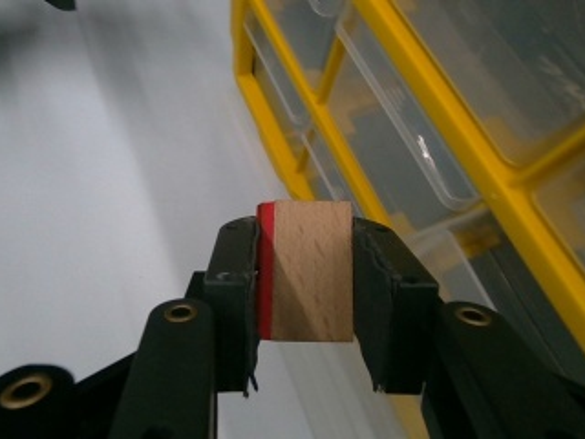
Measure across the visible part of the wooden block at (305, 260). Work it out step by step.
Real size ≈ 2.8 cm
Edge pixels: (305, 202), (305, 341)
Apparent size = 341 - 202 = 139 px
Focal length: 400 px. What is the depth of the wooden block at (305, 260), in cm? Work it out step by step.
Distance = focal length * real size / apparent size = 400 * 2.8 / 139 = 8.1 cm
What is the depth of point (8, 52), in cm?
41.9
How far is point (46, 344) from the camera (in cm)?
31.5
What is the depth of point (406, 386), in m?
0.073
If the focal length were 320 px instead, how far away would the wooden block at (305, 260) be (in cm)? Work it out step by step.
Distance = focal length * real size / apparent size = 320 * 2.8 / 139 = 6.4 cm
